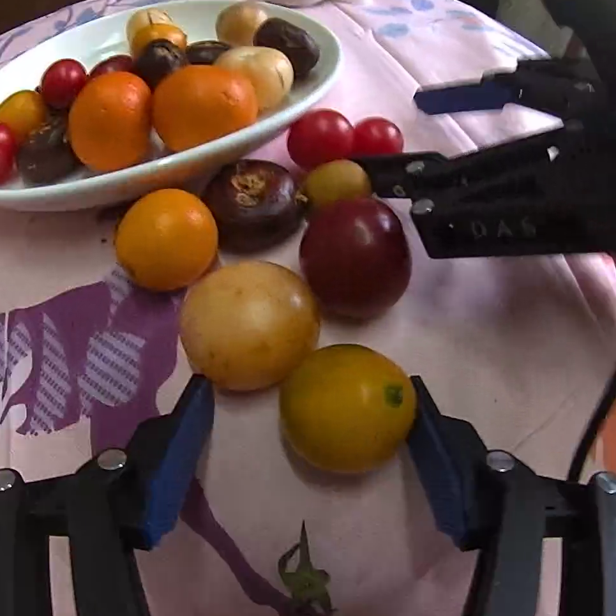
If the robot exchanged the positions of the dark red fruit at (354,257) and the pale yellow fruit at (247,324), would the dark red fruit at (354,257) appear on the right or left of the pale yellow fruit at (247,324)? left
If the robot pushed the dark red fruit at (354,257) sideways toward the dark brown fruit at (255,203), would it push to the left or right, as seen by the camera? left
